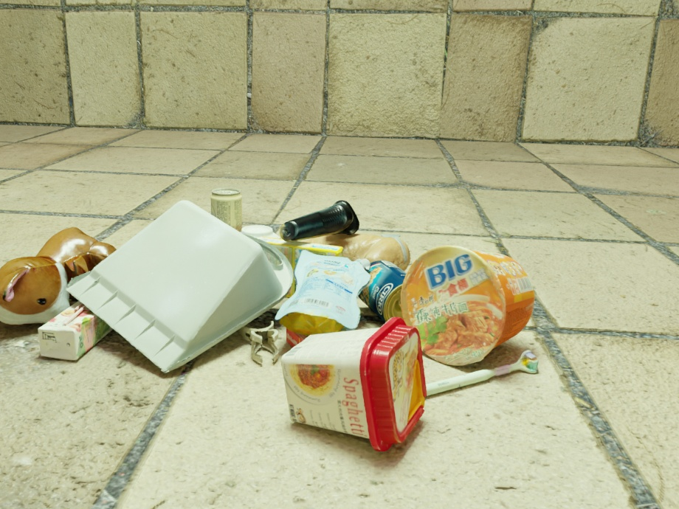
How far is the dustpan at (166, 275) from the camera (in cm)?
94.9
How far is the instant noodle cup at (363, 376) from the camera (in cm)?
70.5
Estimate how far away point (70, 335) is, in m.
0.87
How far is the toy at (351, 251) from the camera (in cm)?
116.2
